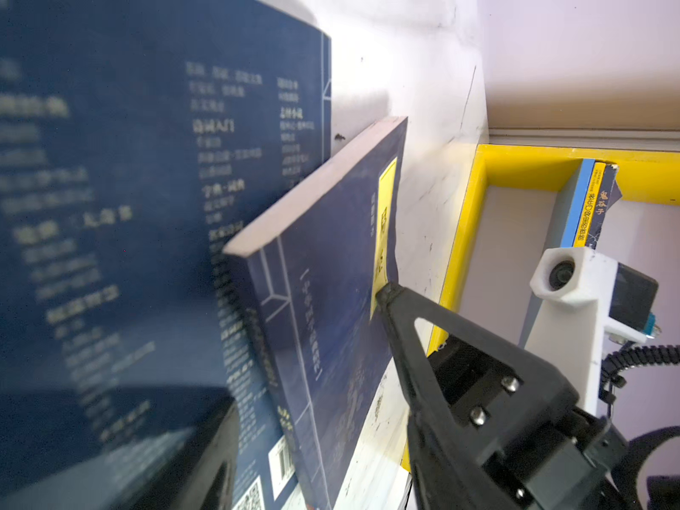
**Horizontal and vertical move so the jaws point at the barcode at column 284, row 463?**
Roughly 18 mm to the left and 52 mm down.

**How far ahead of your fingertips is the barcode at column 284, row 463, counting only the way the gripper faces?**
I'd say 15 mm.

